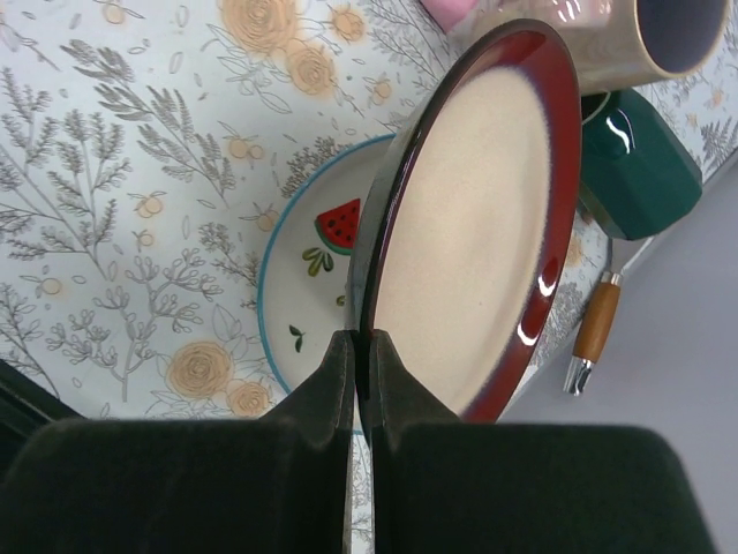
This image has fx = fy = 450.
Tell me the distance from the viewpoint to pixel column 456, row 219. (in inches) roughly 7.7 in
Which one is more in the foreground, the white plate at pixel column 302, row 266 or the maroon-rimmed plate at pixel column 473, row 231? the maroon-rimmed plate
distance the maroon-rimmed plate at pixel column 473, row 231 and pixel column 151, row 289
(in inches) roughly 7.5 in
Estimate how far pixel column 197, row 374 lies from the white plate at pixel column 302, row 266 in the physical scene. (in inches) roughly 3.9 in
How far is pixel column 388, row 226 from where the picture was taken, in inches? roughly 4.9 in
